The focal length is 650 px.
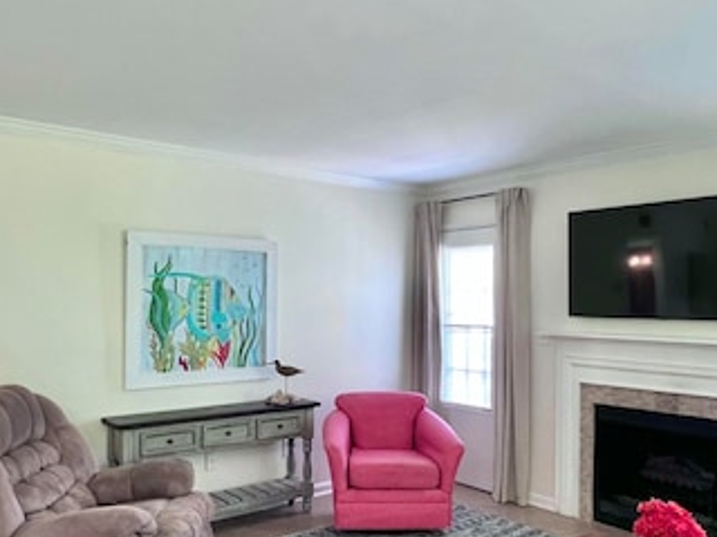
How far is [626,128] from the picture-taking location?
3.83 m

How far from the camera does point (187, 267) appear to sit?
4.32 metres

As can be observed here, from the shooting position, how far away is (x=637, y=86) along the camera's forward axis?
3.09 metres

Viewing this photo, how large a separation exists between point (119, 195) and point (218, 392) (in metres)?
1.46

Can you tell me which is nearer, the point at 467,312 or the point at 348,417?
the point at 348,417

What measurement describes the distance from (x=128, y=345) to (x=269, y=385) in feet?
3.61

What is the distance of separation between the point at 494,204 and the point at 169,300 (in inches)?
101

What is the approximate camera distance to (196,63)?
2.79 m

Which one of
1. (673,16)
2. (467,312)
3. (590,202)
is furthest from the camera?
(467,312)

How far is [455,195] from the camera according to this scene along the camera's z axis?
5.45m

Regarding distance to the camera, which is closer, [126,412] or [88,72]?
[88,72]

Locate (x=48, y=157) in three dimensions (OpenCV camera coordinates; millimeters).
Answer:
(-1817, -643, 3821)

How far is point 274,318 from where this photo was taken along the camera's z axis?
4.74m

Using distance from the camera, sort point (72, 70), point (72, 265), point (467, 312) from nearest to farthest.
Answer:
point (72, 70) → point (72, 265) → point (467, 312)

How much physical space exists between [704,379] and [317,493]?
111 inches

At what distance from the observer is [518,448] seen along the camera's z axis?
15.7 ft

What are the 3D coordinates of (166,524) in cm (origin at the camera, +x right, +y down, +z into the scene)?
(-86, 116, 288)

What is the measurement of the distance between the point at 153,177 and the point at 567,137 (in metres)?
2.62

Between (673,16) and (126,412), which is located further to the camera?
(126,412)

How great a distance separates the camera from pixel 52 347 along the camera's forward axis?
378 cm

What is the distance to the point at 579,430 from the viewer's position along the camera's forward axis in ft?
14.8

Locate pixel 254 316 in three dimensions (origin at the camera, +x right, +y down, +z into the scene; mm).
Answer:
(-745, 349, 4627)

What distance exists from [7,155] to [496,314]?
342 centimetres
